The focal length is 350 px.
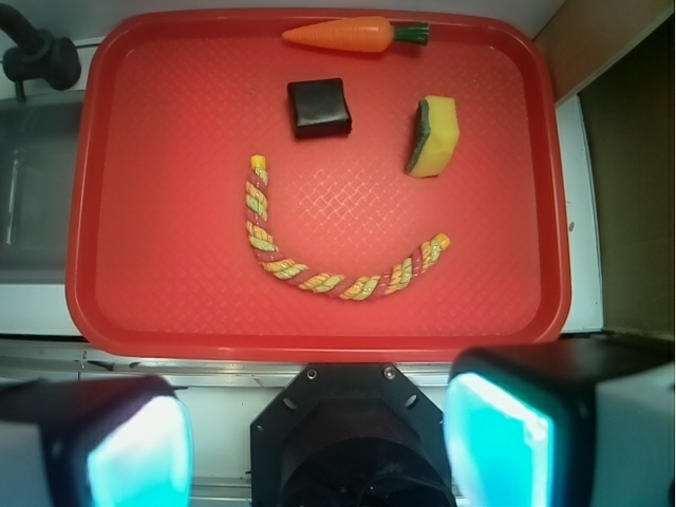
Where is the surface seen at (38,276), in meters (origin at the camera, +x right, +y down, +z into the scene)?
(-0.247, 0.015, 0.287)

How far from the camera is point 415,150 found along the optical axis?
0.273 meters

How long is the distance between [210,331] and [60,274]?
0.143 meters

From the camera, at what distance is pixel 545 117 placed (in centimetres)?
29.2

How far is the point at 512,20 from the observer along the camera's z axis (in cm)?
29.8

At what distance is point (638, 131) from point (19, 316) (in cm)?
54.5

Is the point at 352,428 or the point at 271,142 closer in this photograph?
the point at 352,428

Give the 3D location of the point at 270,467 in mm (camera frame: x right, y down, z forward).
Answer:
(-37, 153, 250)

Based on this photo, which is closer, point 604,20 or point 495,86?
point 604,20

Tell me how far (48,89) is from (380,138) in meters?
0.315

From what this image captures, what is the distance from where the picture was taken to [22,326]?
0.283m

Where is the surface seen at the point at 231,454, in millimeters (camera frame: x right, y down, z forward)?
(-73, 160, 278)

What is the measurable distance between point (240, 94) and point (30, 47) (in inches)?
7.47

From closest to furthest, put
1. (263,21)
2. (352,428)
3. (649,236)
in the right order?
(352,428)
(649,236)
(263,21)

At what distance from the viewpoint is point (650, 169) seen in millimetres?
246

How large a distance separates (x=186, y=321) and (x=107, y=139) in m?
0.175

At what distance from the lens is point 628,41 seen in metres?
0.209

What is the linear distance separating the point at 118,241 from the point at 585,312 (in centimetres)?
41.4

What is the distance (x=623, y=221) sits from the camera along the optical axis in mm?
276

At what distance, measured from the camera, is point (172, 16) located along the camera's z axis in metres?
0.298

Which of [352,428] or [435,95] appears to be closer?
[352,428]

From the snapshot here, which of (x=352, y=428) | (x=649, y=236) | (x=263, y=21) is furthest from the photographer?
(x=263, y=21)

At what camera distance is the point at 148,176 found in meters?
0.294
